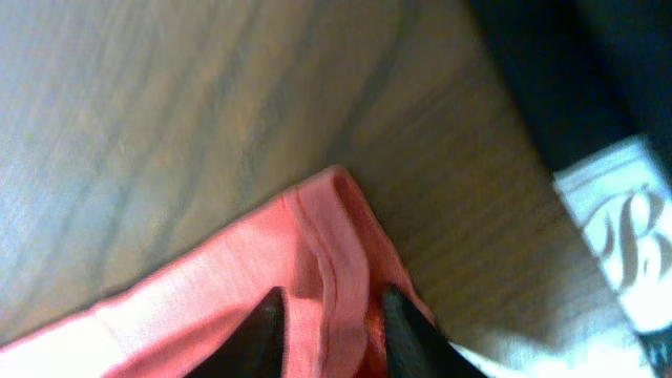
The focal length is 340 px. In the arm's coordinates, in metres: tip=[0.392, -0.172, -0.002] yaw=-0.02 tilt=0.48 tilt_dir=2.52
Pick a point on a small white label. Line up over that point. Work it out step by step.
Small white label: at (612, 188)
Going straight down, the gripper lands at: (336, 307)
Offset right in the image ≈ 0.060 m
Offset up in the image ≈ 0.038 m
Image right, in the arm's axes = (cos(yaw), sin(yaw)) = (cos(-0.02), sin(-0.02)) = (1.000, -0.020)
Image up, in the arm's axes = (-sin(yaw), cos(yaw)) = (0.020, 1.000)
Move = offset right · image right + offset up · image up = 0.060 · (1.000, -0.020) + 0.038 · (0.020, 1.000) = (0.061, 0.037) m
Target = tip + move = (0.392, -0.172) + (0.061, 0.037) = (0.453, -0.135) m
Length of the move = √(0.061² + 0.037²) = 0.071 m
Already lined up (within 0.02 m)? 0.071 ≥ 0.02, so no
